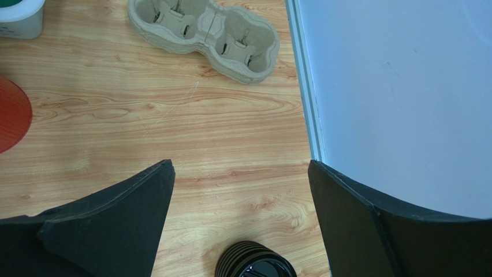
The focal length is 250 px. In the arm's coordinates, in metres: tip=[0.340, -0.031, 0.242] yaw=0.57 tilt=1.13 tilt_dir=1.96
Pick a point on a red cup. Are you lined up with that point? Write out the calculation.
Red cup: at (16, 109)
Where the gripper would land if lowered straight down: (188, 181)
Error right in the picture: about -0.201 m
Error up in the picture: about 0.076 m
Picture right, in the arm's axes = (cos(yaw), sin(yaw)) = (cos(0.57), sin(0.57)) = (0.842, 0.540)
Picture up, in the arm's axes = (-sin(yaw), cos(yaw)) = (-0.540, 0.842)
Move = error right * picture right + error up * picture up = -0.201 * (0.842, 0.540) + 0.076 * (-0.540, 0.842) = (-0.210, -0.045) m
Target = tip + move = (0.340, -0.031) + (-0.210, -0.045) = (0.130, -0.076) m
Distance to move = sqrt((-0.210)^2 + (-0.045)^2) = 0.215 m
Lined up (within 0.02 m)? 0.215 >= 0.02, so no
